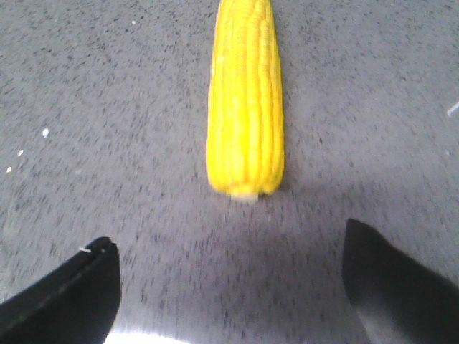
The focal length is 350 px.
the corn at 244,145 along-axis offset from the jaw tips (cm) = 10.9
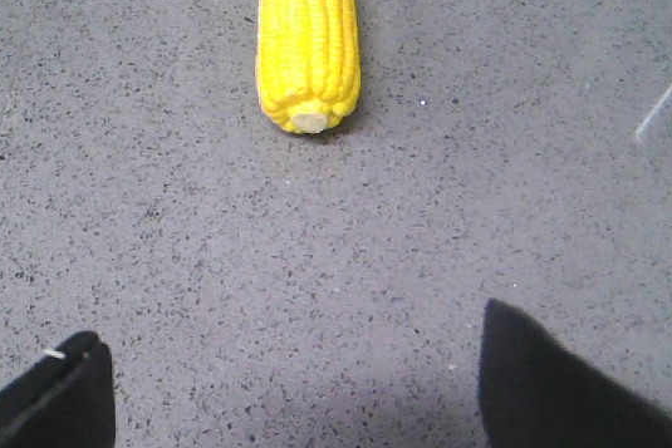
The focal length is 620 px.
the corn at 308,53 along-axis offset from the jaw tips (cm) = 20.2
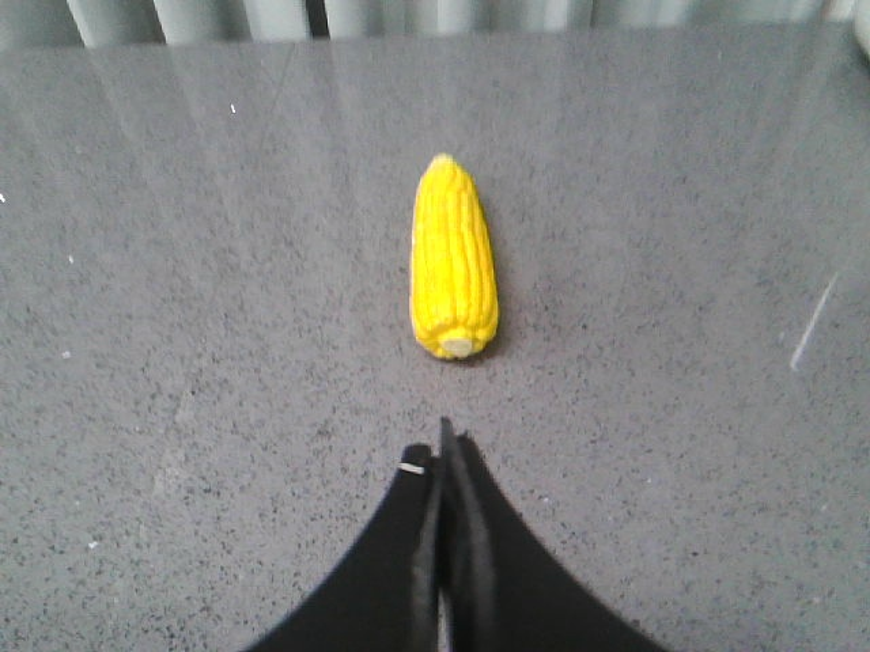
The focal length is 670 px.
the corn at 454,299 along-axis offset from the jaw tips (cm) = 25.5
